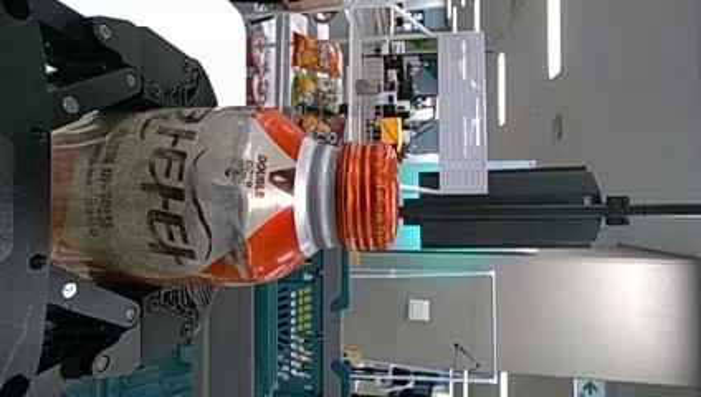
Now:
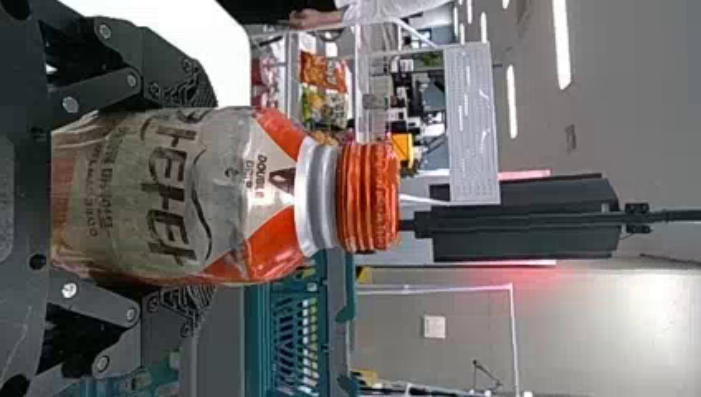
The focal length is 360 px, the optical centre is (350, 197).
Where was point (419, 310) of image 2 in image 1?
[405, 293]
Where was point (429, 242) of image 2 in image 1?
[417, 229]
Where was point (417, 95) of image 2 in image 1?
[408, 78]
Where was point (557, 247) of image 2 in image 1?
[541, 237]
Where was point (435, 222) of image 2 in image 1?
[424, 210]
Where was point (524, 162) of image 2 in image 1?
[511, 150]
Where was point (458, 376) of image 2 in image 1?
[440, 356]
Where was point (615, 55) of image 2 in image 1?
[605, 47]
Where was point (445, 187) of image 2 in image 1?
[434, 175]
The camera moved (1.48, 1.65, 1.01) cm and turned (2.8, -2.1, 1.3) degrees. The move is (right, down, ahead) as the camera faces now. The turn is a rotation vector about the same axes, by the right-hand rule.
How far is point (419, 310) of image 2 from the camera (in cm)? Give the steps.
Match in image 1: (405, 293)
Lens distortion: small
Without the rotation = (405, 293) rotated by (-2.8, 2.1, -1.3) degrees = (422, 311)
Disparity in x = 422 − 419 = 3 px, too small to triangulate
Estimated depth ≈ 217.6 cm
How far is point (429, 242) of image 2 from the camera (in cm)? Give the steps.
Match in image 1: (417, 229)
Lens distortion: small
Without the rotation = (417, 229) rotated by (-2.8, 2.1, -1.3) degrees = (432, 245)
Disparity in x = 432 − 429 = 3 px, too small to triangulate
Estimated depth ≈ 221.3 cm
